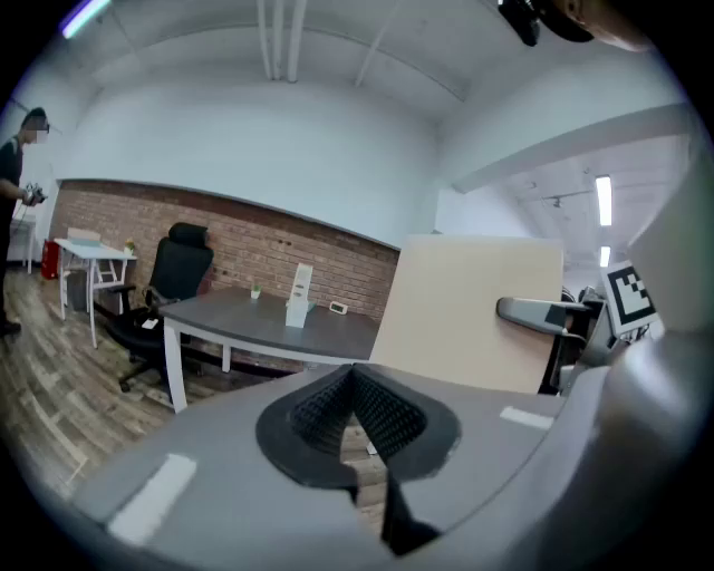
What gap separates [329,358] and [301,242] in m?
0.992

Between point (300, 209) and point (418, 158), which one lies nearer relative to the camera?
point (300, 209)

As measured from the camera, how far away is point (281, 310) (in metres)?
0.973

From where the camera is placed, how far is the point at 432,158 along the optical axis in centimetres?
152.3

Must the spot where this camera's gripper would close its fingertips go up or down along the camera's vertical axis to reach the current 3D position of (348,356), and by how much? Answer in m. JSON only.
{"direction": "down", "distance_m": 0.252}

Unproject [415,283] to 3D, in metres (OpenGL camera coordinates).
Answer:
(0.094, -0.001, -0.262)

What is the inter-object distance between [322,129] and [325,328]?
1632 mm

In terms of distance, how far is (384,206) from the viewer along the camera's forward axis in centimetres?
138.7

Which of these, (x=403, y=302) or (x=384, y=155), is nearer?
(x=403, y=302)

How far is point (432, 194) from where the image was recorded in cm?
139.5

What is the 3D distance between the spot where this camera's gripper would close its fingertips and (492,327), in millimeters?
170

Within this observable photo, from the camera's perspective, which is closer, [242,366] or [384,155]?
[242,366]

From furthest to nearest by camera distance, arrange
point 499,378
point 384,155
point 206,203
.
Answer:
point 384,155 > point 206,203 > point 499,378

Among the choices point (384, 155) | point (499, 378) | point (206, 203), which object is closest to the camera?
point (499, 378)

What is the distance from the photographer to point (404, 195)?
144.1cm

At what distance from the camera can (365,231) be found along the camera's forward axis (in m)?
1.351

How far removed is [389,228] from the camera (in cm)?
141.6

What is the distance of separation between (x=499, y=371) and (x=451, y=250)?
0.179 m

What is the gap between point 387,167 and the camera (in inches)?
54.02

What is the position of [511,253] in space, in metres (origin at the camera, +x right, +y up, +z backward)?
(0.203, 0.039, -0.173)

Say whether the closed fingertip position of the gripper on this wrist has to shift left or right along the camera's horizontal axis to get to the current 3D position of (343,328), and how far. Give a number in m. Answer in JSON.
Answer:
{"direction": "left", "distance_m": 0.090}

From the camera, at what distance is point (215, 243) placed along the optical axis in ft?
3.660

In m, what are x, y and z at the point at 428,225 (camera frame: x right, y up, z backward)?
(0.630, 0.505, -1.364)

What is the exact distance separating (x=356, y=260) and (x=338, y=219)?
39.6cm

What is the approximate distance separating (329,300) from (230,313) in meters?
0.848

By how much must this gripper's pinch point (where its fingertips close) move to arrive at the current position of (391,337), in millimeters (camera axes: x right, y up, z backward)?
(48, -35, -154)

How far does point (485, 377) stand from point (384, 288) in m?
1.454
